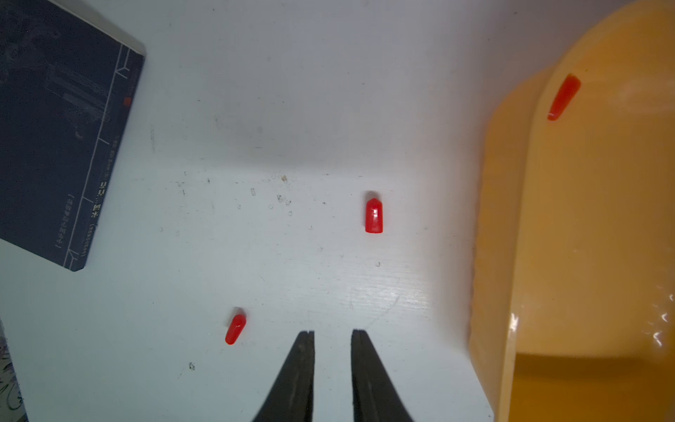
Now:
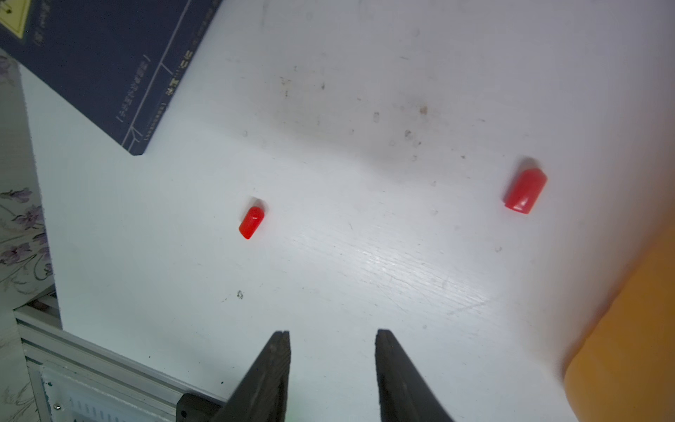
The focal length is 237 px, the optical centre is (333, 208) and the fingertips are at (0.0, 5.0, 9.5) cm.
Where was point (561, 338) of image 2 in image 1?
[457, 323]
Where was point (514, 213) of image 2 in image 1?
[374, 234]
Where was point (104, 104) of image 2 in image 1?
[43, 238]
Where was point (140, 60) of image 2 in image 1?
[66, 198]
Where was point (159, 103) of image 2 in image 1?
[88, 225]
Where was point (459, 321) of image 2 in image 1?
[375, 333]
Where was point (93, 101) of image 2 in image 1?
[33, 238]
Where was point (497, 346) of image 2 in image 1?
[413, 346]
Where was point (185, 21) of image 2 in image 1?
[95, 163]
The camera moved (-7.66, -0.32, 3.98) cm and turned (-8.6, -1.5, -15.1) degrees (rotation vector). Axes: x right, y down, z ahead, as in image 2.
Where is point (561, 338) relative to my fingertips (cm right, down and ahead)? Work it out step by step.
Match in image 1: (457, 323)
Lens distortion: small
Corrected for the turn = (457, 323) rotated by (8.6, 1.5, 15.1) degrees = (428, 310)
Shift in x = 428 - 561 = -133 px
Pixels from centre = 428 - 333 = 95 px
Depth = (focal length * move right - pixels from centre * move ahead) / shift = (237 * (-7.66) - 95 * 3.98) / (-133) = (-1815.42 - 378.1) / (-133) = -2193.52 / (-133) = 16.5 cm
Right of the camera ≈ 16.0 cm
Down from the camera ≈ 8.6 cm
From the fingertips = (right, down, depth) - fingertips = (16.0, 8.6, 16.5) - (0.0, 5.0, 9.5) = (16.0, 3.6, 7.0) cm
Between the fingers? no
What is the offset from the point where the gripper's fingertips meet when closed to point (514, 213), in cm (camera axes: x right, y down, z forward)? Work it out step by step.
Match in image 1: (374, 234)
Lens distortion: small
Corrected for the turn = (374, 234) rotated by (8.6, 1.5, 15.1) degrees = (376, 209)
Shift in x = 376 - 514 = -138 px
Pixels from centre = 376 - 333 = 43 px
Depth = (focal length * move right - pixels from centre * move ahead) / shift = (237 * (-7.66) - 43 * 3.98) / (-138) = (-1815.42 - 171.14) / (-138) = -1986.56 / (-138) = 14.4 cm
Right of the camera = (x - centre x) * depth / focal length = (514 - 333) * 14.4 / 237 = 11.0 cm
Down from the camera = (y - centre y) * depth / focal length = (213 - 208) * 14.4 / 237 = 0.3 cm
From the fingertips = (right, down, depth) - fingertips = (11.0, 0.3, 14.4) - (0.0, 5.0, 9.5) = (11.0, -4.7, 4.9) cm
Between the fingers? no
